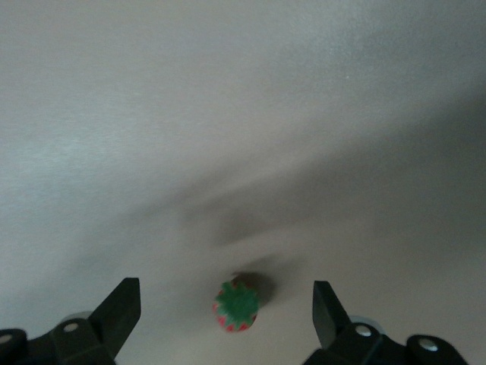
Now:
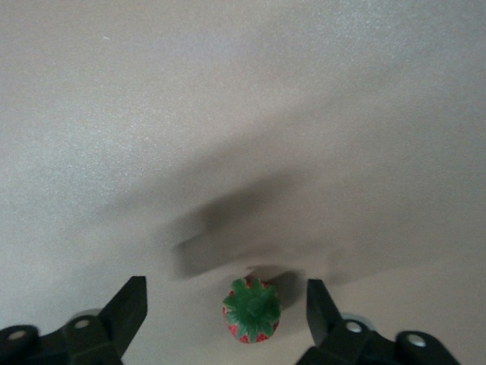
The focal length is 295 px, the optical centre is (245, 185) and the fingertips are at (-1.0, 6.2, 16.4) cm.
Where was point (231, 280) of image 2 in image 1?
[220, 282]
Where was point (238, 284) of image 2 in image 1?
[226, 285]
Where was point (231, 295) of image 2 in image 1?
[220, 294]
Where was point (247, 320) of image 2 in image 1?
[233, 314]
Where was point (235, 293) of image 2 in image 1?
[223, 292]
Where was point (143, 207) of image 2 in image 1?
[147, 218]
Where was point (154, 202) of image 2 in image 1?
[157, 214]
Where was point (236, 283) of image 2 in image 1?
[225, 284]
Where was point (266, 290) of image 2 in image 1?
[248, 290]
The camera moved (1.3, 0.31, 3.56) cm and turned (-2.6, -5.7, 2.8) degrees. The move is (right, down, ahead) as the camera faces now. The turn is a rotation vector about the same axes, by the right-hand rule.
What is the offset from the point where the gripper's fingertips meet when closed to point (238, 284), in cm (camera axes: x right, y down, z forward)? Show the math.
Match in image 1: (226, 285)
Lens distortion: small
Without the rotation = (226, 285) rotated by (2.6, 5.7, -2.8) degrees = (260, 270)
Disparity in x = 260 - 238 = 22 px
Pixels from centre = 260 - 245 = 15 px
Depth = (focal length * move right - pixels from centre * move ahead) / disparity = (295 * 1.3 - 15 * 3.56) / 22 = (383.5 - 53.4) / 22 = 330.1 / 22 = 15.0 cm
Right of the camera = (x - centre x) * depth / focal length = (238 - 245) * 15.0 / 295 = -0.4 cm
Down from the camera = (y - centre y) * depth / focal length = (284 - 185) * 15.0 / 295 = 5.0 cm
From the fingertips = (right, down, depth) - fingertips = (-0.4, 5.0, 15.0) - (-1.0, 6.2, 16.4) = (0.6, -1.2, -1.4) cm
Between the fingers? maybe
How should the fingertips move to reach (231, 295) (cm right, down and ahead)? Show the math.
Match in image 1: (220, 294)
Lens distortion: small
Without the rotation = (220, 294) rotated by (2.6, 5.7, -2.8) degrees = (254, 279)
Disparity in x = 254 - 231 = 23 px
Pixels from centre = 254 - 245 = 9 px
Depth = (focal length * move right - pixels from centre * move ahead) / disparity = (295 * 1.3 - 9 * 3.56) / 23 = (383.5 - 32.04) / 23 = 351.46 / 23 = 15.3 cm
Right of the camera = (x - centre x) * depth / focal length = (231 - 245) * 15.3 / 295 = -0.7 cm
Down from the camera = (y - centre y) * depth / focal length = (295 - 185) * 15.3 / 295 = 5.7 cm
From the fingertips = (right, down, depth) - fingertips = (-0.7, 5.7, 15.3) - (-1.0, 6.2, 16.4) = (0.3, -0.5, -1.1) cm
Between the fingers? yes
